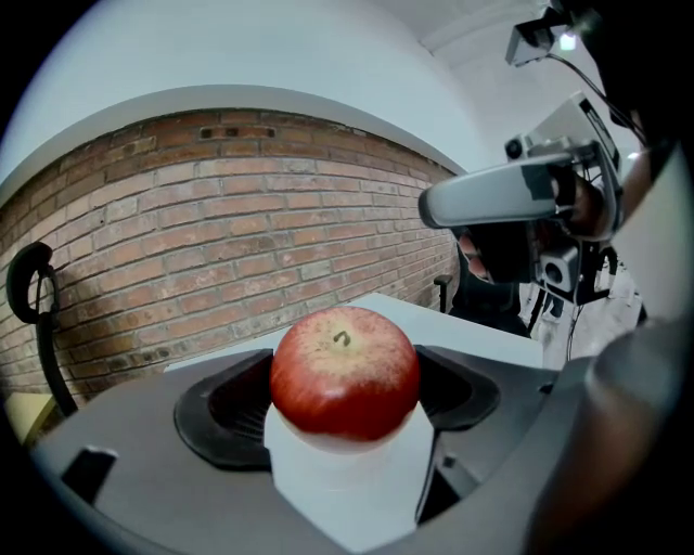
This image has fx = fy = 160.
farther from lens, pixel (418, 152) or pixel (241, 178): pixel (418, 152)
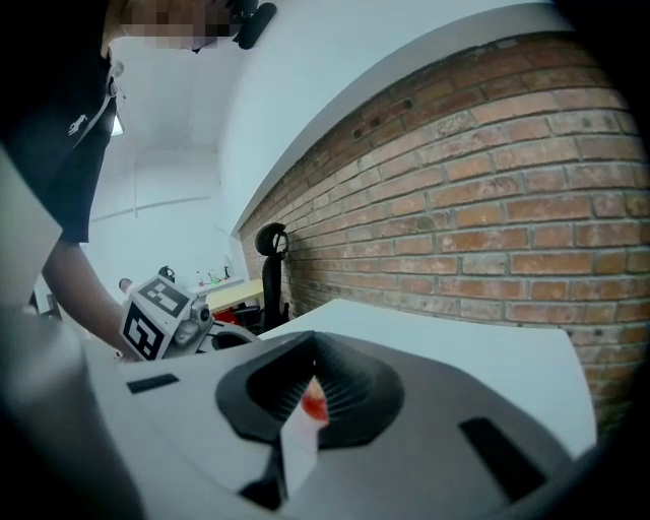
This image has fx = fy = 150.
farther from lens, pixel (286, 173) or pixel (356, 349): pixel (286, 173)
